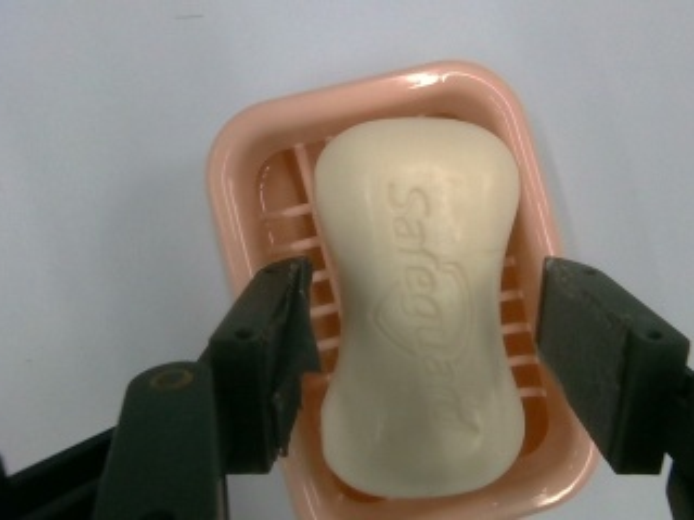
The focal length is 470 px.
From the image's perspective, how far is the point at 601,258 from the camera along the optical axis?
15.3cm

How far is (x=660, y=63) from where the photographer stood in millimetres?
151

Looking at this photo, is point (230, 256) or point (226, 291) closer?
point (230, 256)

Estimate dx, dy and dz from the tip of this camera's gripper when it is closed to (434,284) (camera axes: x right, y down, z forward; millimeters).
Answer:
(0, -2, -19)

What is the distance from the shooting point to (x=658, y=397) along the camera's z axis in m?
0.07

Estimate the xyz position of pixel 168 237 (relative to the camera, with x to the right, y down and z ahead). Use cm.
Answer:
(-5.4, -0.7, 14.8)

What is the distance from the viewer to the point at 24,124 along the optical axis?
14.6cm

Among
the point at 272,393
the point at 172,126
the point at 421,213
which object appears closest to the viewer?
the point at 272,393

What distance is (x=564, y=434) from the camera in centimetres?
12.6

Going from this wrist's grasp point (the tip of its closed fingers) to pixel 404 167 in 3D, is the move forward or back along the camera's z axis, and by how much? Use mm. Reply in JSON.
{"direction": "back", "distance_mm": 18}

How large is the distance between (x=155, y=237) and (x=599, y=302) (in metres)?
0.12

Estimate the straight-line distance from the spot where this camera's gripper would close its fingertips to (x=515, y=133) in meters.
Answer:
0.05

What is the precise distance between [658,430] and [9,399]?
0.17 meters

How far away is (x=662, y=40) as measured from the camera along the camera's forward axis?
0.15 metres

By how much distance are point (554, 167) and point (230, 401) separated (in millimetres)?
129

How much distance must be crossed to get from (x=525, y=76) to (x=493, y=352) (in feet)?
0.34

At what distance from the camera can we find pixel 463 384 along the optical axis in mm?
86

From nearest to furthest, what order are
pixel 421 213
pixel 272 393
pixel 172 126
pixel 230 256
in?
pixel 272 393
pixel 421 213
pixel 230 256
pixel 172 126

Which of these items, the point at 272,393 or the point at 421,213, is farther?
the point at 421,213

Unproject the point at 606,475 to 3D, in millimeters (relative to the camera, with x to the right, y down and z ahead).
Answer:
(90, 75, 156)

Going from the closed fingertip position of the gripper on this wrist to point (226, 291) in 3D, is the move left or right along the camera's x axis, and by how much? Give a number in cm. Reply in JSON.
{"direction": "left", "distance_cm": 5.4}

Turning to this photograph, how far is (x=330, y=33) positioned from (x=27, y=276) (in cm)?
11.8

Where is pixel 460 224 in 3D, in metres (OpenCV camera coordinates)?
(0.024, -0.007, 0.097)

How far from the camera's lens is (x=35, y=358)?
149 millimetres

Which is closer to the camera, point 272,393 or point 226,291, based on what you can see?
point 272,393

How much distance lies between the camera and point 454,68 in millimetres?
123

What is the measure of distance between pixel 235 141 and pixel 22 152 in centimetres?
7.3
